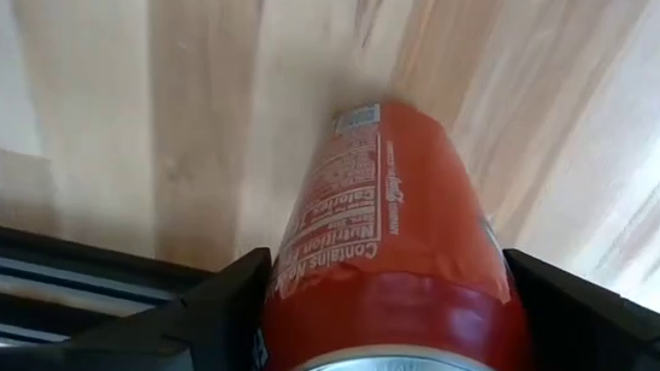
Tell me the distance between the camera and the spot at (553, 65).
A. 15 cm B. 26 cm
A
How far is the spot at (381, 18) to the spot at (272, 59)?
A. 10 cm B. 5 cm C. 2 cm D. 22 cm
B
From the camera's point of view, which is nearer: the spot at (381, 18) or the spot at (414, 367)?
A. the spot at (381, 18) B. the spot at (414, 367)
B
